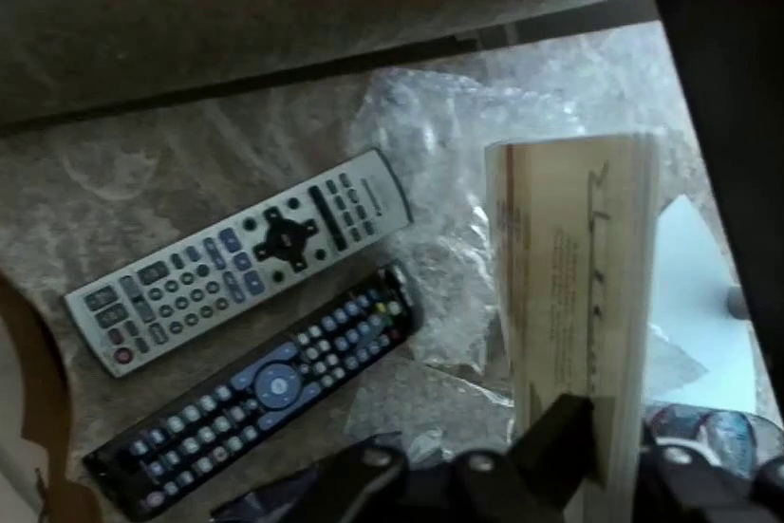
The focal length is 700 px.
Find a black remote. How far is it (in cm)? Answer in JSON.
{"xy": [158, 460], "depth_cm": 36.0}
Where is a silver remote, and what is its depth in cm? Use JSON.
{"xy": [192, 285], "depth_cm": 37.5}
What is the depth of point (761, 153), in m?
0.409
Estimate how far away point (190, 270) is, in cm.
37.5
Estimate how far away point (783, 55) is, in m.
0.366
